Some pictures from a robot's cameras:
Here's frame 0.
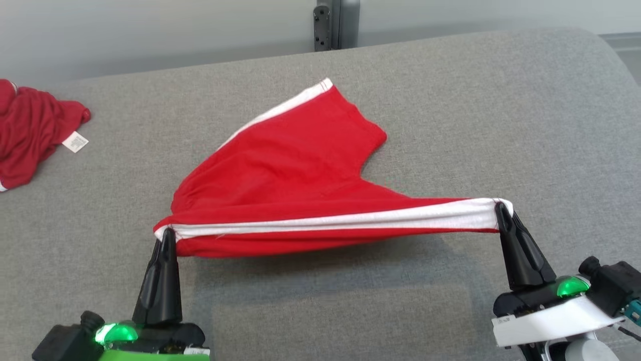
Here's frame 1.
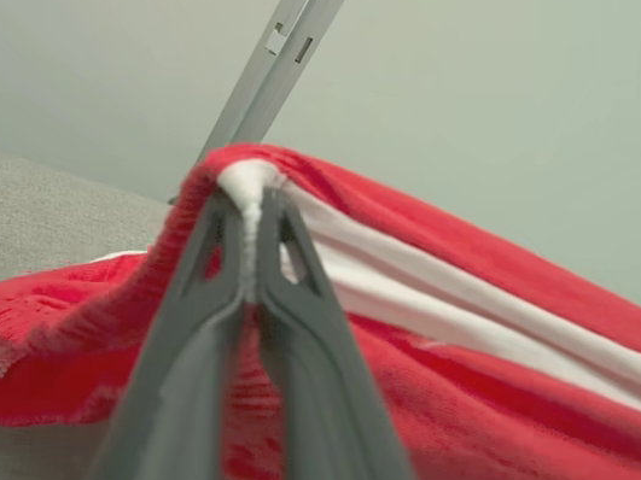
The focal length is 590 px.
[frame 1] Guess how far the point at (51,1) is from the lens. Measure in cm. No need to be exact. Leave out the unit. 59
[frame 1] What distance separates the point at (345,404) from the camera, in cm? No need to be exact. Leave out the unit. 7
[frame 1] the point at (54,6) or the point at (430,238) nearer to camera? point at (430,238)
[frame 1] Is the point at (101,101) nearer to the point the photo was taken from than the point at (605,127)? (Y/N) Y
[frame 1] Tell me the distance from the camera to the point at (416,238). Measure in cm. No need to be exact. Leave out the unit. 12
